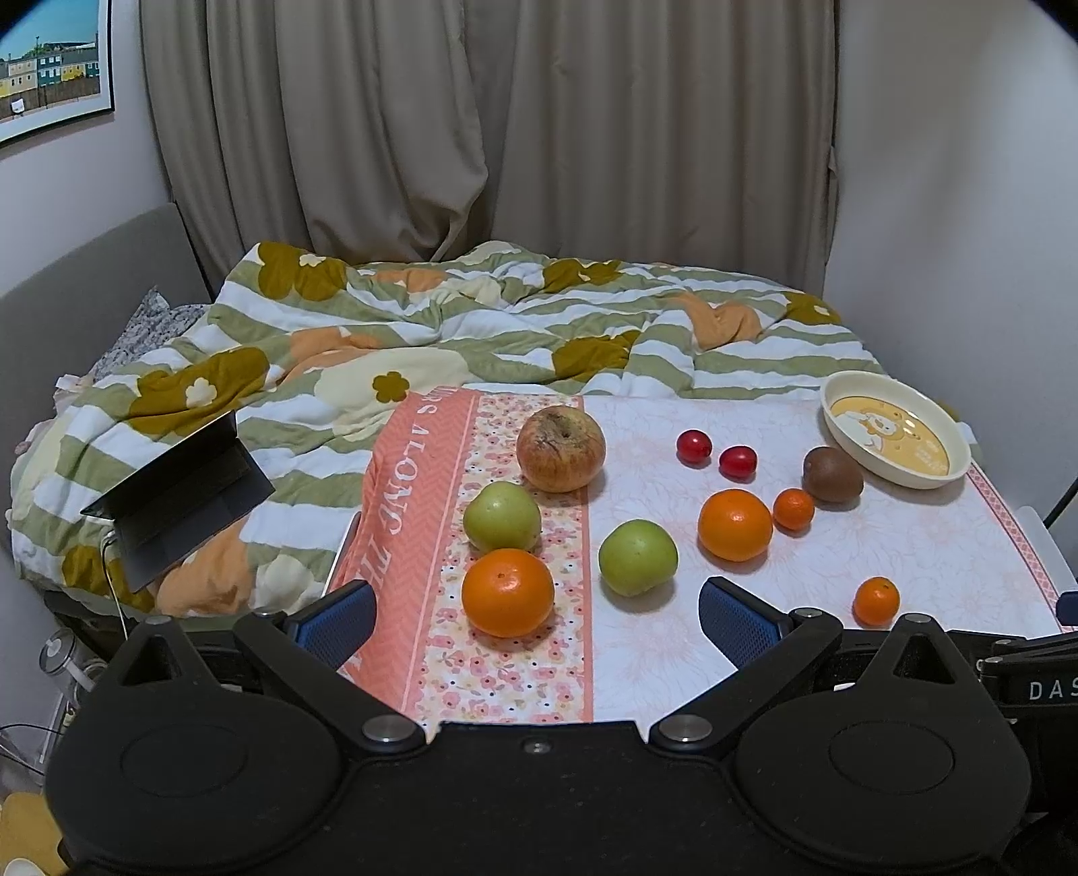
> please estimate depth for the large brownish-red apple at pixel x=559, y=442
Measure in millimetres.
approximately 386 millimetres
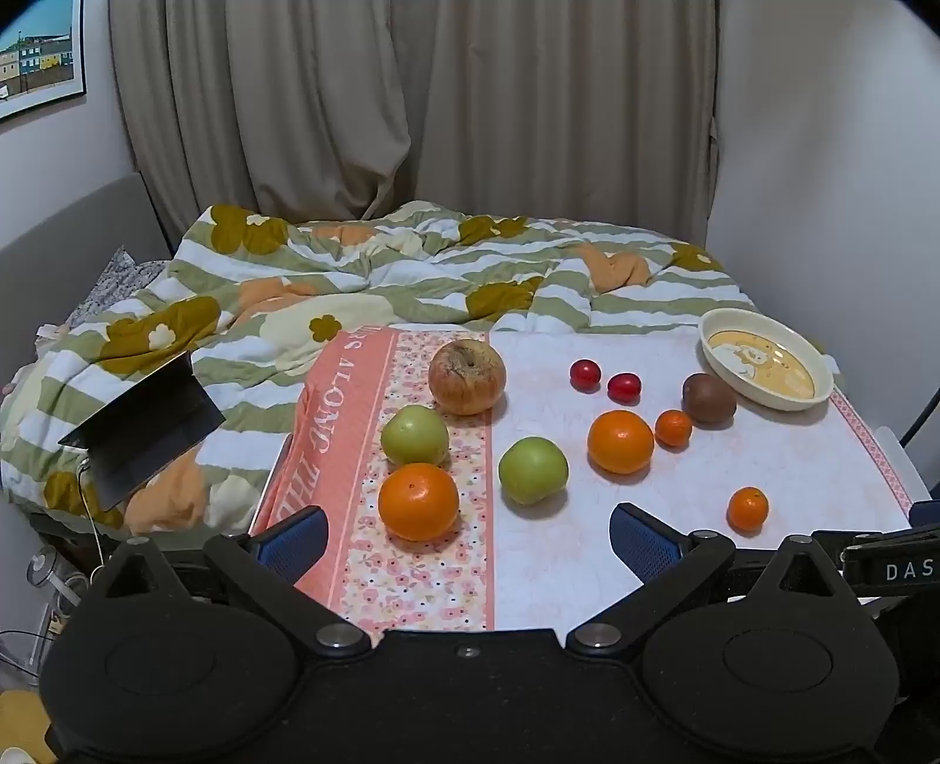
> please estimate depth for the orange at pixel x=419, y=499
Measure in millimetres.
approximately 297 millimetres
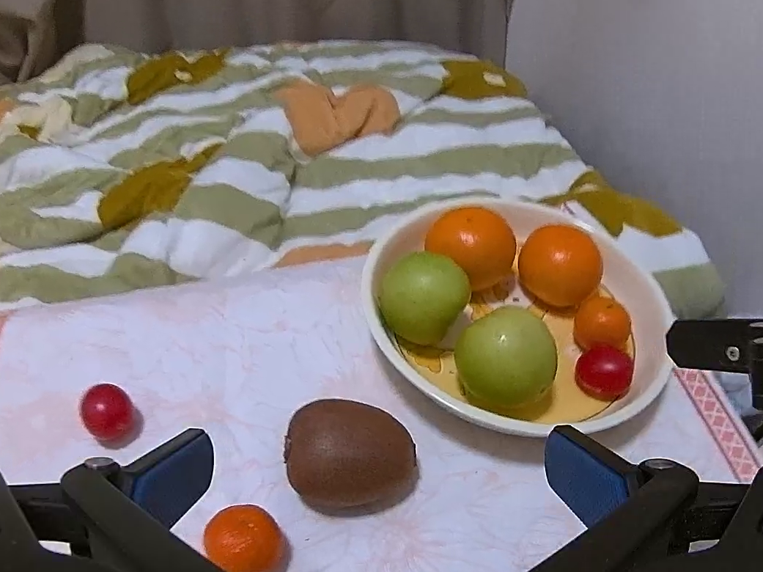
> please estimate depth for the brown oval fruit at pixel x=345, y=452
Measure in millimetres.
approximately 244 millimetres
